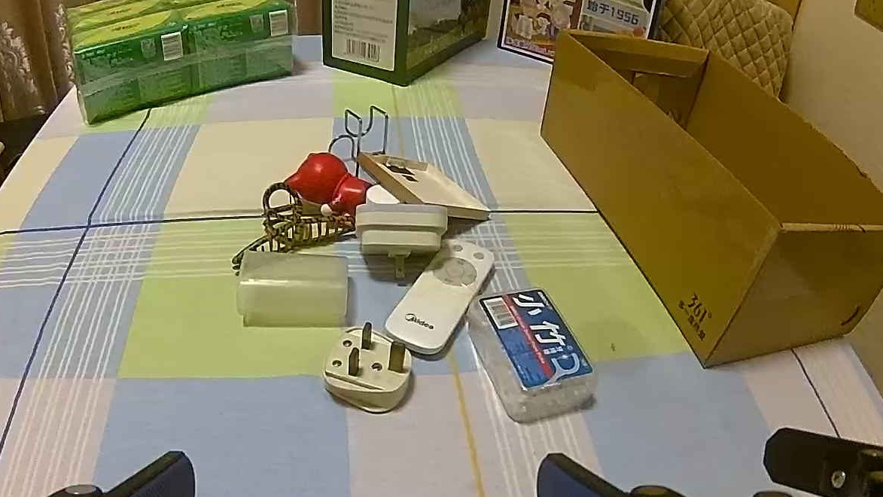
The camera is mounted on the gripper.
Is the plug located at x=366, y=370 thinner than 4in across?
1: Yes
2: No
1
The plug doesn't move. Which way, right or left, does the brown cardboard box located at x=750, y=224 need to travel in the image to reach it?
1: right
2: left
2
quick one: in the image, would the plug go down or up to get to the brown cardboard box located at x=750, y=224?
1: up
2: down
1
